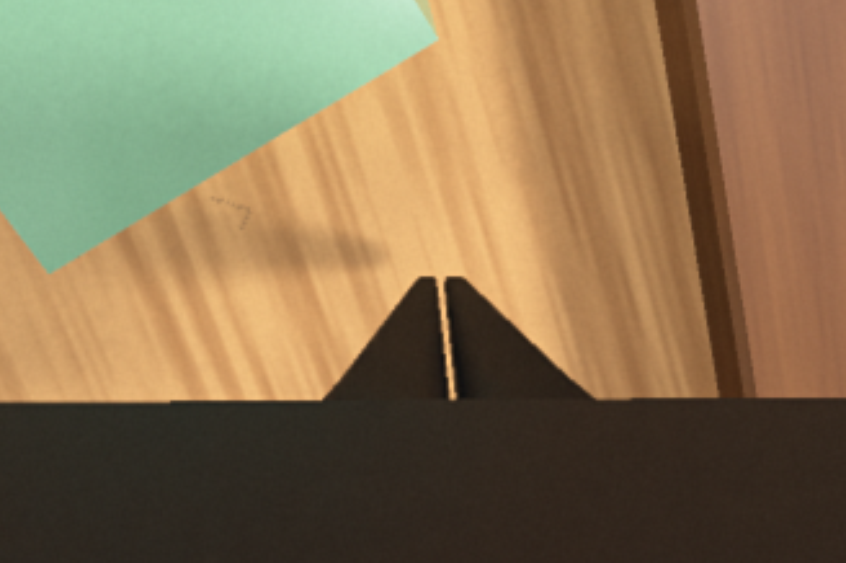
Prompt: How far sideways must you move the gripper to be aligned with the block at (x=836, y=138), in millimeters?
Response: right 51 mm

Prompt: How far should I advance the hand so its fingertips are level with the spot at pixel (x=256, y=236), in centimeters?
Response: 0.8 cm

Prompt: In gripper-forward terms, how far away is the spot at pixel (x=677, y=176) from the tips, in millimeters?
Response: 9 mm

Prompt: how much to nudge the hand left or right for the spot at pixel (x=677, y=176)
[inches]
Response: right 1.4 in

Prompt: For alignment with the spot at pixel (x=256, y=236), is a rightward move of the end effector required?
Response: nope

